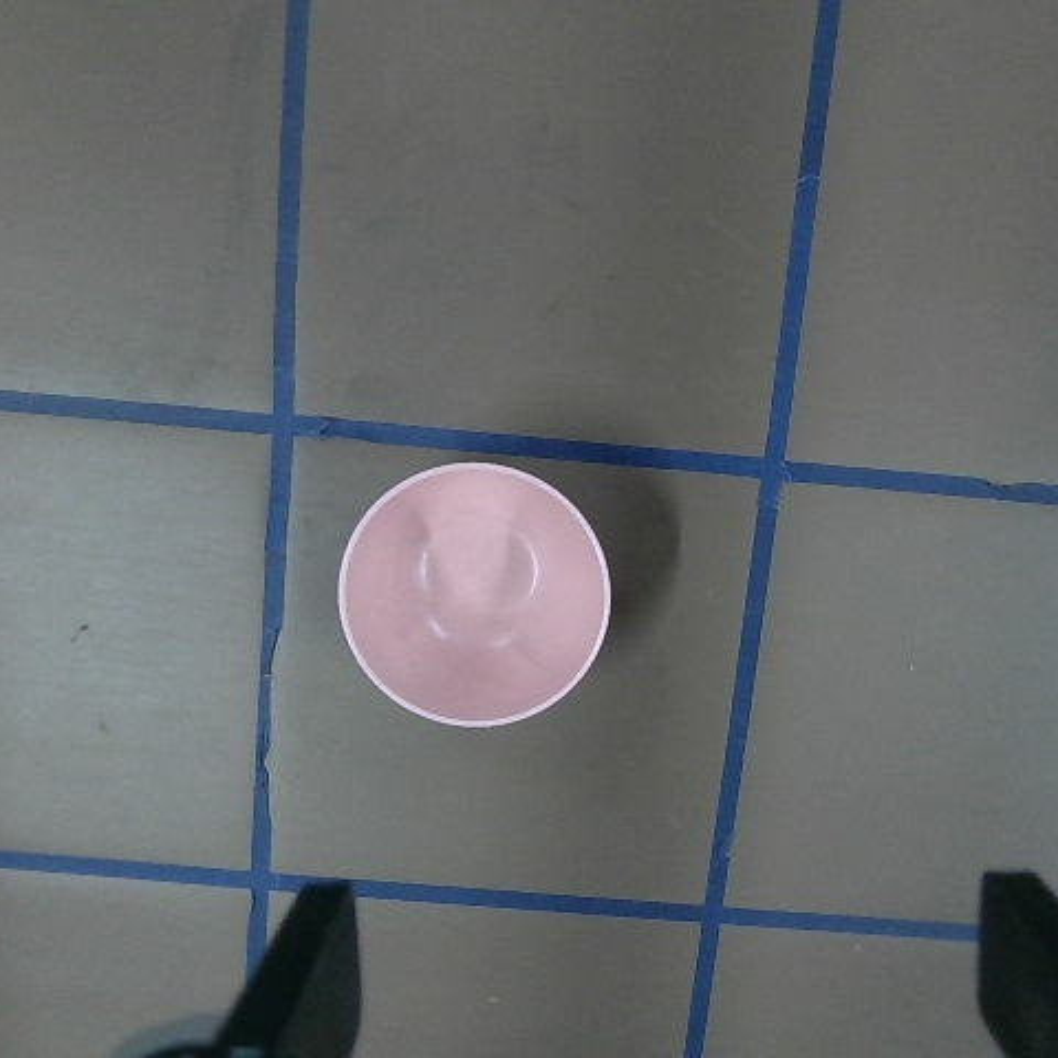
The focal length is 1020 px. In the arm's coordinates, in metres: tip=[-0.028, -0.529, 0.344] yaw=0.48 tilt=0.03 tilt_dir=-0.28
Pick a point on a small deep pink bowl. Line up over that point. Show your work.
Small deep pink bowl: at (472, 585)
Where the gripper would land: (602, 577)
Error right in the picture ≈ -0.062 m
Error up in the picture ≈ -0.011 m
Picture right, in the arm's axes = (cos(yaw), sin(yaw)) = (cos(0.48), sin(0.48)) = (0.887, 0.462)
Picture up, in the arm's axes = (-sin(yaw), cos(yaw)) = (-0.462, 0.887)
Move = error right × picture right + error up × picture up = -0.062 × (0.887, 0.462) + (-0.011) × (-0.462, 0.887) = (-0.050, -0.038) m
New position = tip + move = (-0.028, -0.529) + (-0.050, -0.038) = (-0.078, -0.567) m
Distance to move = √((-0.050)² + (-0.038)²) = 0.063 m
Lined up before the move (within 0.02 m)? 0.063 ≥ 0.02, so no
